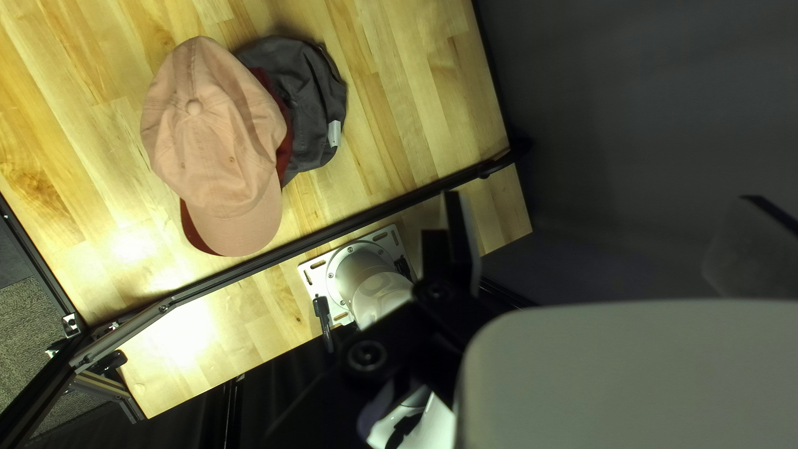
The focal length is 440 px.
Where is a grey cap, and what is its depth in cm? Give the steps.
Position in the image: (295, 61)
Edges: (277, 36), (324, 164)
Span in pixels = √((324 − 277)² + (164 − 36)²) = 136 px
Actual span ≈ 18.7 cm
Depth = focal length × actual span ÷ span in pixels = 440 × 18.7 ÷ 136 = 60.5 cm
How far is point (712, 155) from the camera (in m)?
0.49
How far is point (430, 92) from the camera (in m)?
0.74
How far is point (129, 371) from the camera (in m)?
0.67
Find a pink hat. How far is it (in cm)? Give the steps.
Position in the image: (212, 117)
Edges: (167, 184), (277, 106)
Span in pixels = √((277 − 167)² + (184 − 106)²) = 135 px
Actual span ≈ 16.6 cm
Depth = focal length × actual span ÷ span in pixels = 440 × 16.6 ÷ 135 = 54.1 cm
